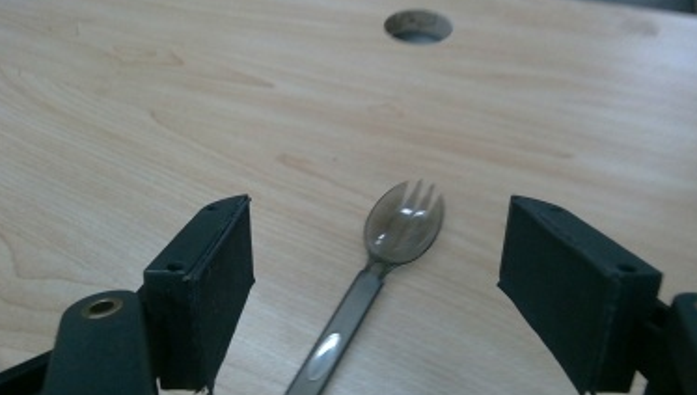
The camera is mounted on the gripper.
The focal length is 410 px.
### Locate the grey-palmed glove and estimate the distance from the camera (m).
I can't spot any grey-palmed glove.

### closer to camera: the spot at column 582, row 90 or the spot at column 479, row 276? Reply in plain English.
The spot at column 582, row 90 and the spot at column 479, row 276 differ in depth, and the closer of them is the spot at column 479, row 276.

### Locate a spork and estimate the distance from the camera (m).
column 405, row 217, 0.179 metres

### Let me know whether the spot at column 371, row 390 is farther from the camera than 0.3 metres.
nope

